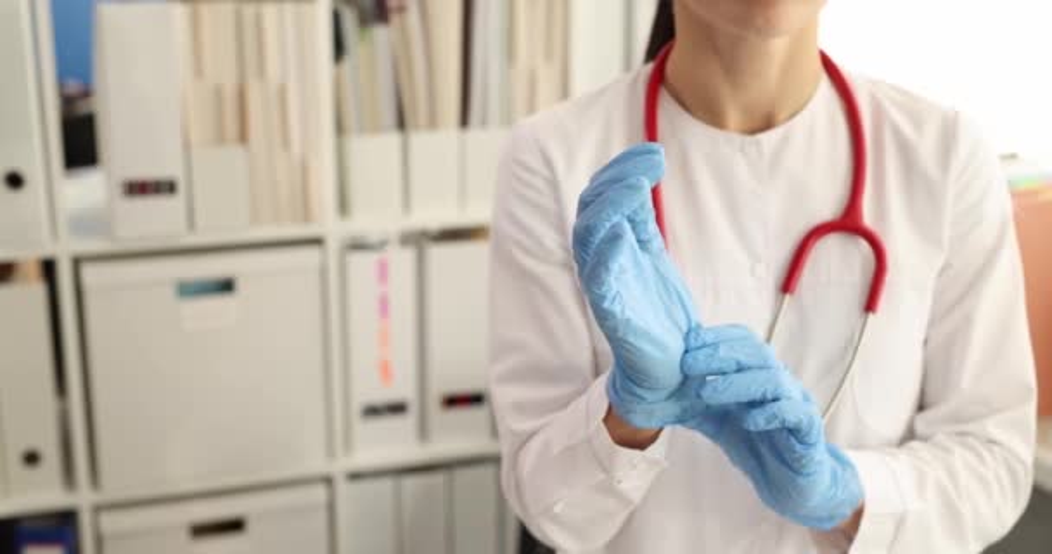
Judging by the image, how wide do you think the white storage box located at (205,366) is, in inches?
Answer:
Something like 13 in.
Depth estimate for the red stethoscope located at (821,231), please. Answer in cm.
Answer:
Close to 152 cm.
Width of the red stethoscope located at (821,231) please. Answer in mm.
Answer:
My estimate is 179 mm.
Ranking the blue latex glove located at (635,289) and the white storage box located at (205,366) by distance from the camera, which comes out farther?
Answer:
The white storage box, I'd say.
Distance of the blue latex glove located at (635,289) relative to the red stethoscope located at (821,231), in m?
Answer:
Looks like 0.26 m.
